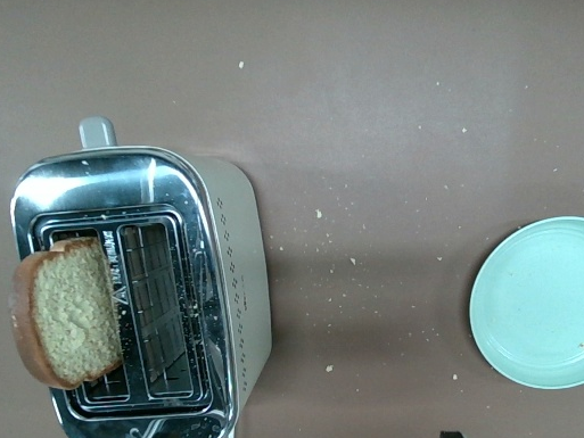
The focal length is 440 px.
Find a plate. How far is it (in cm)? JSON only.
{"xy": [560, 295], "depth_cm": 50.2}
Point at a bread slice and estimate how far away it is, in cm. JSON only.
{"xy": [63, 308], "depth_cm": 30.9}
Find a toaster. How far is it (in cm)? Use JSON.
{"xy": [173, 217], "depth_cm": 31.9}
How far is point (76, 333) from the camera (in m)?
0.32
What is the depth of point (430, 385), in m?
0.53
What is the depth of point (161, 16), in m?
0.46
